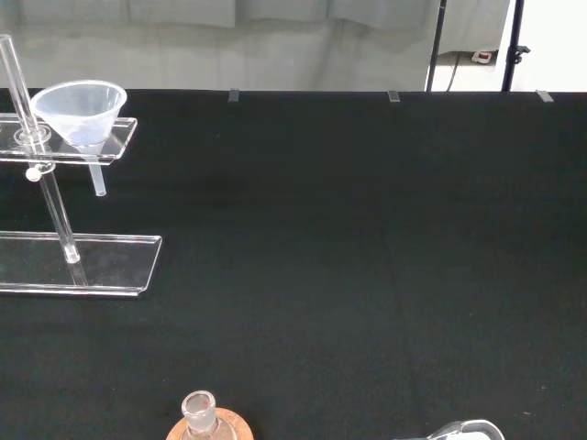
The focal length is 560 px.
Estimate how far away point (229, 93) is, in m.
1.048
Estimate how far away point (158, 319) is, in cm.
63.3
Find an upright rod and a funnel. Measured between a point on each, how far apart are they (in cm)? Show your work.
Upright rod: at (37, 156), depth ≈ 55.2 cm
Funnel: at (79, 110), depth ≈ 57.7 cm
Difference in the image plane ≈ 5.9 cm
Depth difference = 57.7 - 55.2 = 2.5 cm
Total distance = sqrt(difference in the image plane^2 + depth difference^2) = sqrt(5.9^2 + 2.5^2) = 6.4 cm
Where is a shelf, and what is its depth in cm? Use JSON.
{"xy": [64, 151], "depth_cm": 55.6}
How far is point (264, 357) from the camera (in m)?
0.597
